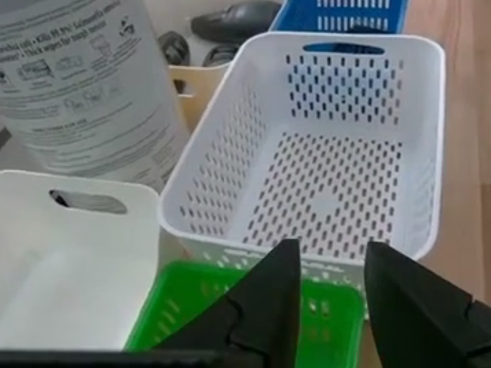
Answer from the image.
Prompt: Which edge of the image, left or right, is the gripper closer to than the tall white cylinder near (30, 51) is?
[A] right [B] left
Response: [A] right

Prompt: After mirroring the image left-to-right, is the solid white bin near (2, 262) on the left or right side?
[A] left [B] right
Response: [B] right

